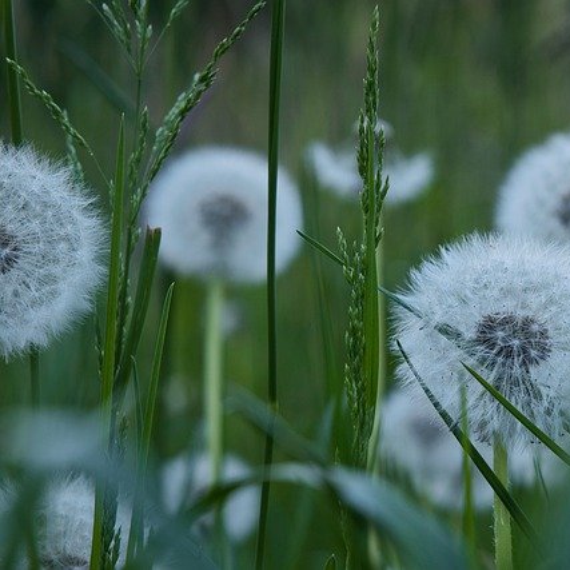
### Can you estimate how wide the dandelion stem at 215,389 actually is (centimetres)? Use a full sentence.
A gripper closing on the dandelion stem at 215,389 needs an opening of about 0.5cm.

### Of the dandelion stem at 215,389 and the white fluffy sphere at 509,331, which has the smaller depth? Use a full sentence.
Between the dandelion stem at 215,389 and the white fluffy sphere at 509,331, the one that comes first in depth is the white fluffy sphere.

